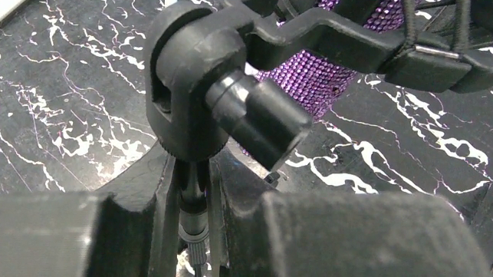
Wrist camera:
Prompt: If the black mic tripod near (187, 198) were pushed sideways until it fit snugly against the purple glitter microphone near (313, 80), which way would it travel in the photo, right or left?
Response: right

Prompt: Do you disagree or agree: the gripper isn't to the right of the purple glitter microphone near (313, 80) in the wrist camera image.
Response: agree

